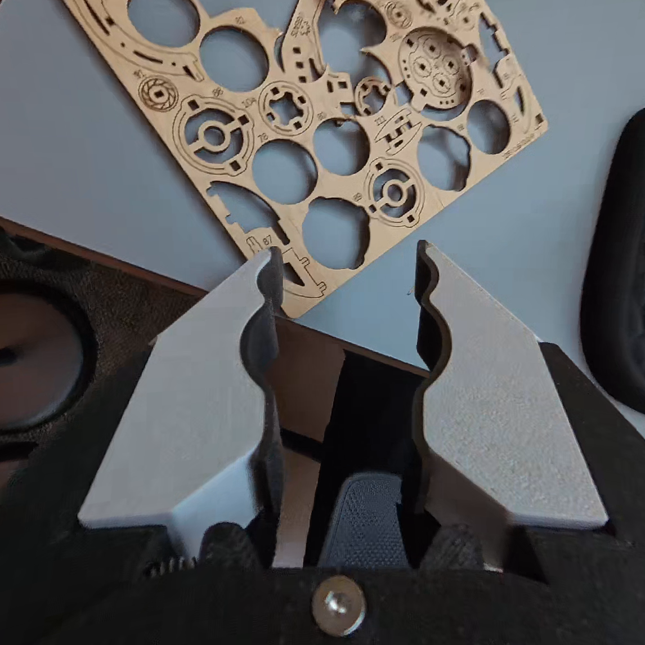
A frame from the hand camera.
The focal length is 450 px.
the wood sheet located at column 261, row 53 ↔ the table located at column 571, row 53 distance - 18.0 cm
range delta the table located at column 571, row 53 minus the wood sheet located at column 261, row 53 - 5.8 cm
pixel column 412, row 99 to pixel column 588, row 370 straight line - 16.8 cm
